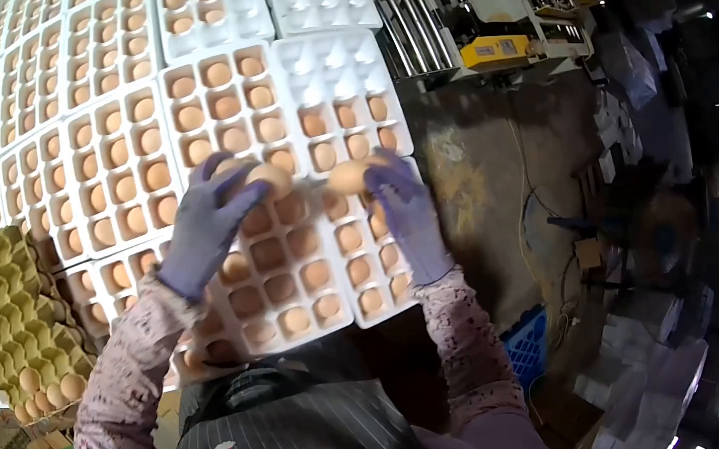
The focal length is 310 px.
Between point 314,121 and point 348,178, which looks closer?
point 348,178

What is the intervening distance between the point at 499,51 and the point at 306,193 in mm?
803

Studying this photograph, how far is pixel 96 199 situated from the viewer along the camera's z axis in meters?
0.36

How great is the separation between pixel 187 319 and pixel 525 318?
2137mm

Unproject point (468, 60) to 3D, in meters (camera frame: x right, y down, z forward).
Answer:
(0.351, -0.496, 0.809)

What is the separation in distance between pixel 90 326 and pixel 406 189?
536mm

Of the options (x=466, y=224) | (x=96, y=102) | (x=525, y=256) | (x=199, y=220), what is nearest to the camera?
(x=199, y=220)

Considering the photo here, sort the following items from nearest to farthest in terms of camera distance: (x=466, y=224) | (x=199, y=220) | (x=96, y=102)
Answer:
(x=199, y=220) < (x=96, y=102) < (x=466, y=224)

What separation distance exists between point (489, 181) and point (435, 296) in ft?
4.97

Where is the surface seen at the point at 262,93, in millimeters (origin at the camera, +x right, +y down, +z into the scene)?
(-152, -214, 452)

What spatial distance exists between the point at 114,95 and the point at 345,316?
0.52 meters

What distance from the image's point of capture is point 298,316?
1.559 feet

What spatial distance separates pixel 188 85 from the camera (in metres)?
0.39

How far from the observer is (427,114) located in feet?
4.84

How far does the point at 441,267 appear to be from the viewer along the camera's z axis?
0.34 meters

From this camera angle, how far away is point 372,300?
1.728ft

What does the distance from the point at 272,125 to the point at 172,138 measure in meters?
0.16

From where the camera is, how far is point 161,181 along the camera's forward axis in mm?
391

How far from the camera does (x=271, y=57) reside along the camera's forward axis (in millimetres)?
421

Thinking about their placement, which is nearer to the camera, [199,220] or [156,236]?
[199,220]

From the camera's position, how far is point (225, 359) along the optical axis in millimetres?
415

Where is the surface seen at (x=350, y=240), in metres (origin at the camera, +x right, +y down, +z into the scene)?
(-0.014, 0.026, 0.508)
